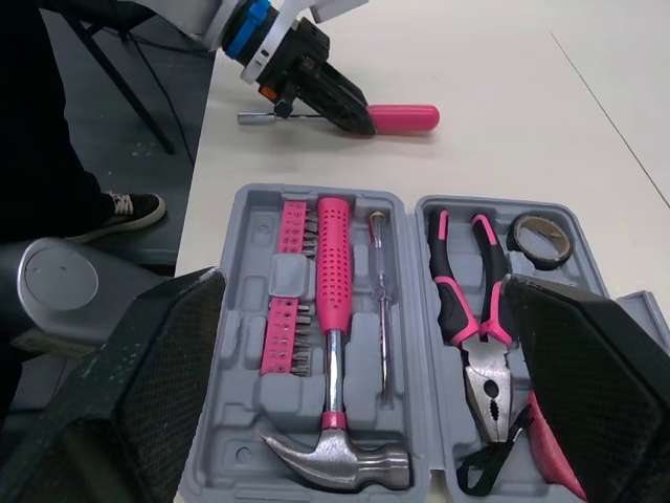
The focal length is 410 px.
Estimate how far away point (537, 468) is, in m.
0.21
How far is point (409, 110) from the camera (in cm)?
34.7
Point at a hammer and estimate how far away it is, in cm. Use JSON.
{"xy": [336, 465], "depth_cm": 19.4}
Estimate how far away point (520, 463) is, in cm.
21.4
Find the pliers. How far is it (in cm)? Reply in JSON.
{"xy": [485, 341], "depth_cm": 24.2}
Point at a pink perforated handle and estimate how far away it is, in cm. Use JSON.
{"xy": [333, 257], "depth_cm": 26.0}
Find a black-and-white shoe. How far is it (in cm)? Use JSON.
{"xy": [138, 212], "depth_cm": 110.2}
